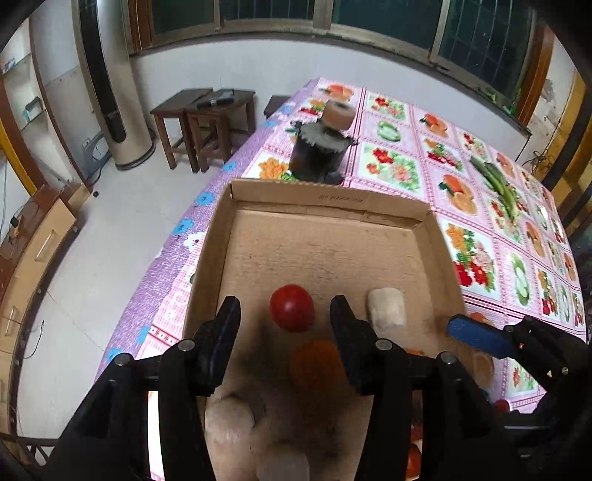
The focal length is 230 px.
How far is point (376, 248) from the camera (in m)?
0.21
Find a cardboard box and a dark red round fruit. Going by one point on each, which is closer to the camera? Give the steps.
Cardboard box: at (332, 241), depth ≈ 20.7 cm
Dark red round fruit: at (291, 303), depth ≈ 14.5 cm
Comparison: 14.5 < 20.7
Answer: dark red round fruit
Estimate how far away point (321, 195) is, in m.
0.20
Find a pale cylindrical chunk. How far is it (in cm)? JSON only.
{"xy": [229, 416], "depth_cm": 11.8}
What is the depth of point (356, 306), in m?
0.17
